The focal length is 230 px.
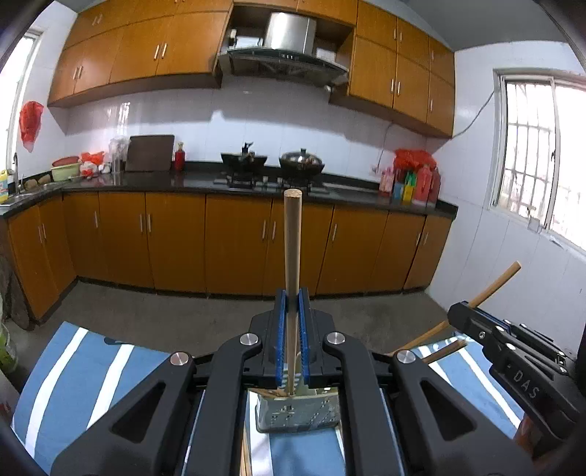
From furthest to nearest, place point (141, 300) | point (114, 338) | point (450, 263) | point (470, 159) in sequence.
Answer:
point (450, 263) → point (470, 159) → point (141, 300) → point (114, 338)

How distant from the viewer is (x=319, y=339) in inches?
3.06

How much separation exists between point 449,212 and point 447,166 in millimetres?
449

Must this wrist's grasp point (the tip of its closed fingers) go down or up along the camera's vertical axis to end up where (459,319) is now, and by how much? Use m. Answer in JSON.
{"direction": "down", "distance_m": 0.025}

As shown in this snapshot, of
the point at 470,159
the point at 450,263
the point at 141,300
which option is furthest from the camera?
the point at 450,263

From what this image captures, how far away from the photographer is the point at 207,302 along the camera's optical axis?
4.616ft

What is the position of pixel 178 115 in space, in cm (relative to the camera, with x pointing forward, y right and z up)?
(142.7, -89.5, 95.7)

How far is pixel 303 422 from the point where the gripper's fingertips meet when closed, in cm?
24.9

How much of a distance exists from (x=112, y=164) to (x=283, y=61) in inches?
59.32

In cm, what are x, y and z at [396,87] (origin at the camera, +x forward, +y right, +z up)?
(130.6, 79.6, 114.5)

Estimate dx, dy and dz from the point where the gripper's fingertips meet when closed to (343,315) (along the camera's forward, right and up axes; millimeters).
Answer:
(1357, 359, -507)

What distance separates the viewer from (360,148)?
1.809 meters

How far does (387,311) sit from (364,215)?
0.773 m

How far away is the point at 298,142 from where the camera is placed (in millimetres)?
1698

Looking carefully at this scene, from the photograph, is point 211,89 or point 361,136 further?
point 361,136

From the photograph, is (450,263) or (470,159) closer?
(470,159)

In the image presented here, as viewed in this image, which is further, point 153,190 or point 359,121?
point 359,121

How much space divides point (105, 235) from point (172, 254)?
20.45 inches

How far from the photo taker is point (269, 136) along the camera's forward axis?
5.381ft

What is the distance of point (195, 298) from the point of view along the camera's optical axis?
141.3 cm

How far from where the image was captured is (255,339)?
0.073m

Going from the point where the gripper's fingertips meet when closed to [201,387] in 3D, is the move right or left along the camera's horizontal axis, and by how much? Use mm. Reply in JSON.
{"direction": "left", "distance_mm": 30}

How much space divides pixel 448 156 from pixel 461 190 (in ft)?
1.201

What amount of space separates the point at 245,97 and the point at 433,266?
84.21 inches

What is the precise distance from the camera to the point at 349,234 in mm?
1449

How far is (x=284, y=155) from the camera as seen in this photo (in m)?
1.466

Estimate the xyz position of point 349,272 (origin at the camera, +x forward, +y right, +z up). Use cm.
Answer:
(156.9, 40.7, -24.8)
